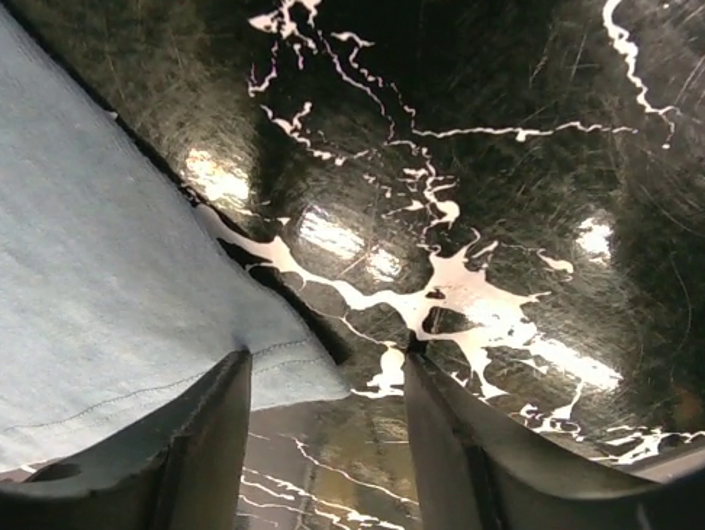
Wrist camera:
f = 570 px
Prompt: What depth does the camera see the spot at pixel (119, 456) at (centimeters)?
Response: About 7.9 cm

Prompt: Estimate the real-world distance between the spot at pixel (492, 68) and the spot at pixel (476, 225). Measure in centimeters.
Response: About 3.3 cm

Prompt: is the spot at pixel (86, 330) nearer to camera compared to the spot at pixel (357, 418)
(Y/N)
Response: Y

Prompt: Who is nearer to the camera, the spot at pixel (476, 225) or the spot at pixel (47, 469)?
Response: The spot at pixel (47, 469)

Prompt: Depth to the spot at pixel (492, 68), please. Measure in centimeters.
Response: About 9.1 cm

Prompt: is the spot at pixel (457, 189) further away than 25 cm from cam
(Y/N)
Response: N

